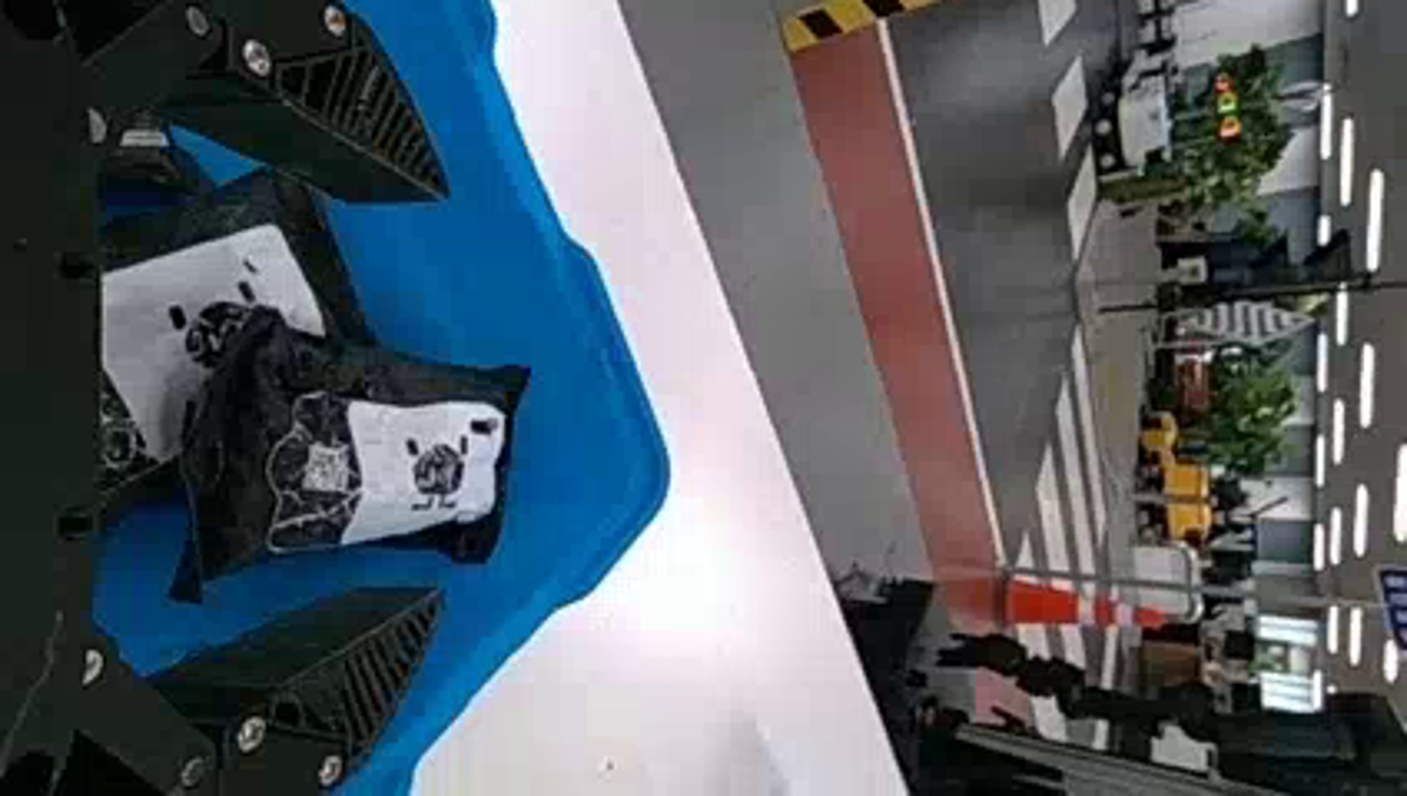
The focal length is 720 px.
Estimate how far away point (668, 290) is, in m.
0.456
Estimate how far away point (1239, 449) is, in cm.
933.1
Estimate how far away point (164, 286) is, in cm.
20.5
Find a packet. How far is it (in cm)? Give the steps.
Location: (389, 462)
Edges: (187, 446), (501, 498)
Size in pixels = sqrt((501 - 187)**2 + (498 - 446)**2) = 318 px
Physical size ~ 11.3 cm
Depth = focal length * physical size / size in pixels = 720 * 11.3 / 318 = 25.6 cm
